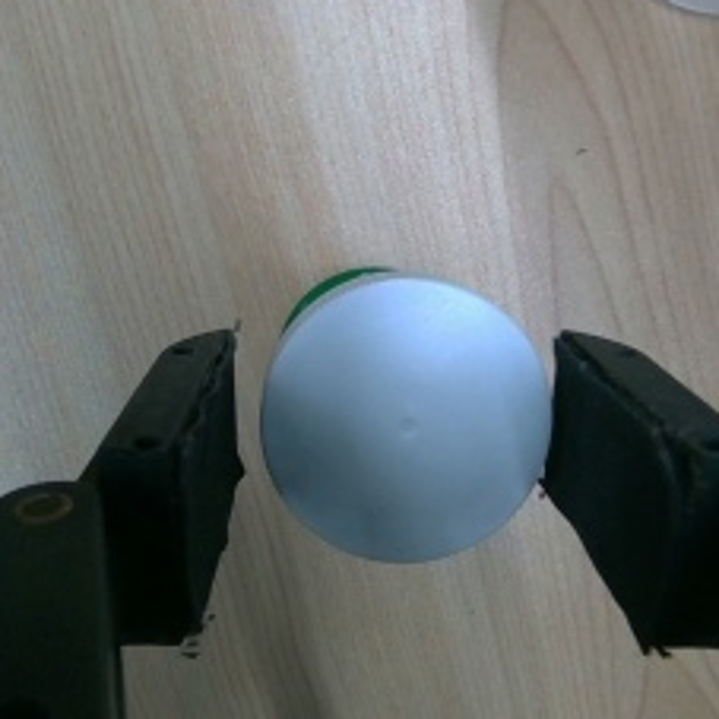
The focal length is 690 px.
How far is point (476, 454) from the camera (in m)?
0.086
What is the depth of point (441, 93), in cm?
14.0
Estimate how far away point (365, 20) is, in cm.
13.7
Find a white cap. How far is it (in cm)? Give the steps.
Location: (400, 419)
Edges: (405, 273), (405, 562)
Span in the image = 562 - 273 = 289 px
Actual span ≈ 3.7 cm
Depth = focal length * actual span / span in the image = 690 * 3.7 / 289 = 8.8 cm
